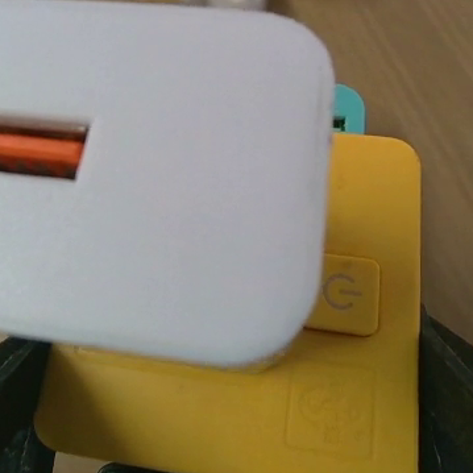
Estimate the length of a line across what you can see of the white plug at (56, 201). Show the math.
Physical size ≈ 3.2 cm
Edges: (47, 339), (71, 1)
Size in the image = √((71 - 47)² + (339 - 1)²) = 339 px
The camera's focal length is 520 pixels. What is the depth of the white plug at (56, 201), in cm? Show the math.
Distance from the camera = focal length × physical size / size in the image = 520 × 3.2 / 339 = 4.9 cm
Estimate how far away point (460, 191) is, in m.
0.19
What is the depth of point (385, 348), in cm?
7.9
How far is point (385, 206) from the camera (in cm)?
9.1
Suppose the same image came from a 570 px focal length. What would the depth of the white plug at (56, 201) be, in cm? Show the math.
Distance from the camera = focal length × physical size / size in the image = 570 × 3.2 / 339 = 5.4 cm
